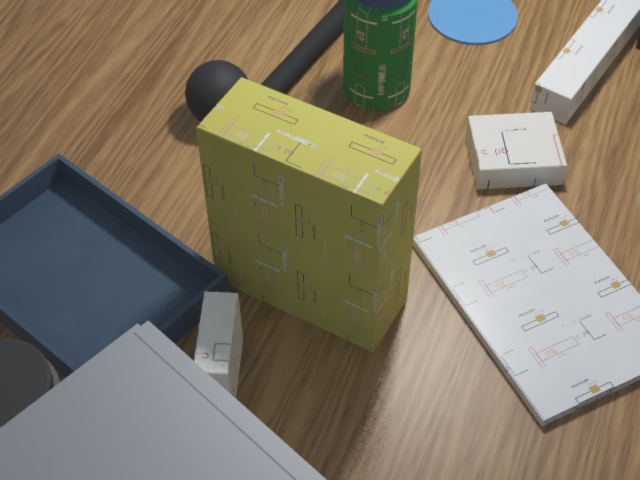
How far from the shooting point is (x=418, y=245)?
1.002 meters

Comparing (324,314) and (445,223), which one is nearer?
(324,314)

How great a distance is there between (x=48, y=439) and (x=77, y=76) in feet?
1.980

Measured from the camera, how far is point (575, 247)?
0.999 meters

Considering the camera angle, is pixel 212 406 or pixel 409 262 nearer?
pixel 212 406

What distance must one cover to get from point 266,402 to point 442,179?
11.76 inches

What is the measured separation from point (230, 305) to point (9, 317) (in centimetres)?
19.7

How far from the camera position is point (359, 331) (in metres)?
0.926

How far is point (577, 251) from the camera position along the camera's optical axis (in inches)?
39.20

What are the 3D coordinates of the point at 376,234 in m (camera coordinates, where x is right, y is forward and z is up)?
(0.042, 0.816, 0.004)

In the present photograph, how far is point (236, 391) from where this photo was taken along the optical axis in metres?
0.912

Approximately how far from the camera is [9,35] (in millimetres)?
1201

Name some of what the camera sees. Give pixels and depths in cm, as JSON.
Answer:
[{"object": "tray", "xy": [91, 268], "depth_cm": 99.4}]

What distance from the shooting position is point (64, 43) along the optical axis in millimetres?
1192

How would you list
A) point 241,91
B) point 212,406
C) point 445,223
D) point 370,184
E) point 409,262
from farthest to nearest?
point 445,223 → point 409,262 → point 241,91 → point 370,184 → point 212,406

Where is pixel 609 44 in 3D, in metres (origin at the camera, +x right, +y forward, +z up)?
(0.301, 1.133, 0.203)

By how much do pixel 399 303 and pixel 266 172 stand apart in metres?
0.197

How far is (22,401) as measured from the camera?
77.4cm
